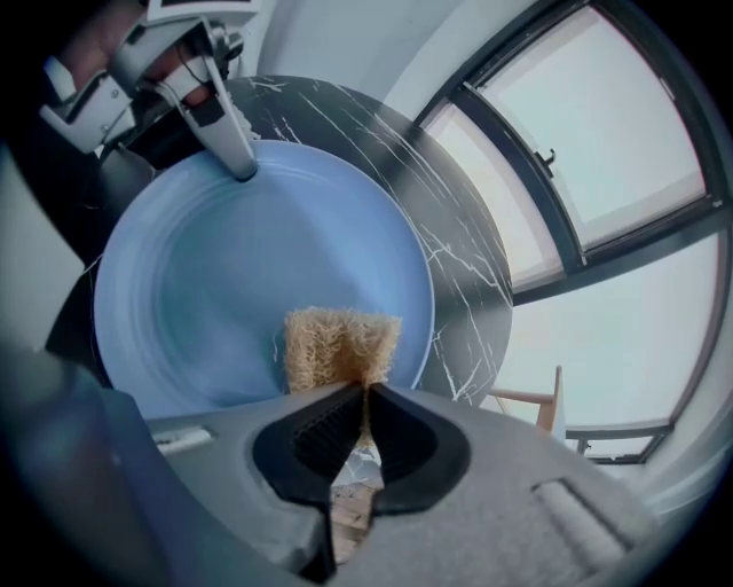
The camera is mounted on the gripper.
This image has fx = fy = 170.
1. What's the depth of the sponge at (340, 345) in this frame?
4.3 inches
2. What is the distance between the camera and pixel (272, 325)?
4.3 inches
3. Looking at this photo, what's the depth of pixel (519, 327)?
32.4 inches
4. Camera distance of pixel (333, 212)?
5.9 inches
